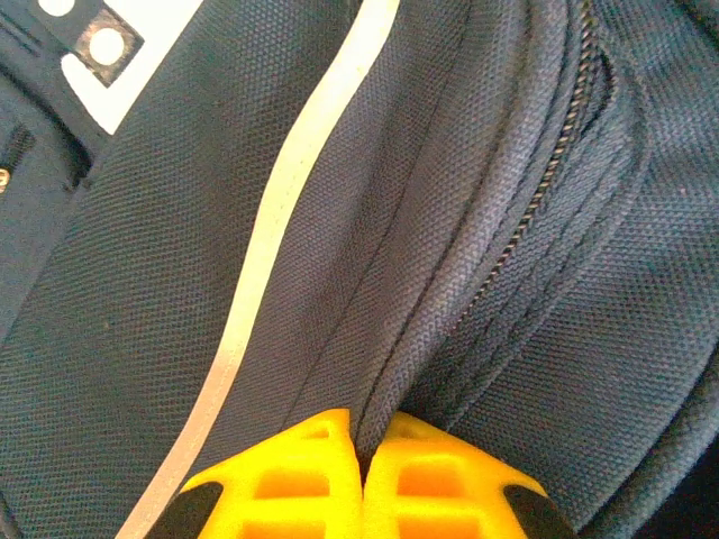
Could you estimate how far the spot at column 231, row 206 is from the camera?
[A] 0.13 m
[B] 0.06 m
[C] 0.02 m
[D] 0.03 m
A
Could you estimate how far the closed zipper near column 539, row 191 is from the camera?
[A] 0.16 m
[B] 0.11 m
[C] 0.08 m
C
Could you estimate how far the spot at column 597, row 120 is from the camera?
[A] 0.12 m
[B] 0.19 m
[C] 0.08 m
C
